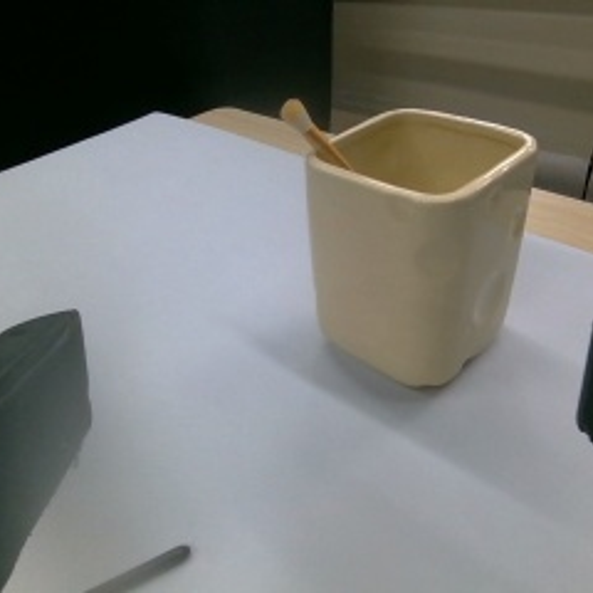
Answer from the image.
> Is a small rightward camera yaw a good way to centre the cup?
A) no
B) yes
B) yes
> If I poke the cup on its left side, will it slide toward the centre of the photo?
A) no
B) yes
A) no
